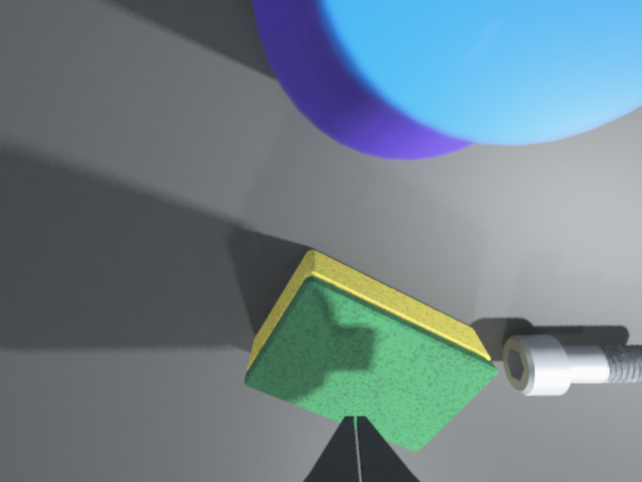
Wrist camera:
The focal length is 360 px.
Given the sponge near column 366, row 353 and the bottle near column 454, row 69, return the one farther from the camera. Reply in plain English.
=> I think the sponge.
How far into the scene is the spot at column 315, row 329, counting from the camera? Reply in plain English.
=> I'd say 13.1 centimetres.
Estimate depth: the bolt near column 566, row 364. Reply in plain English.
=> The depth is 14.6 centimetres.
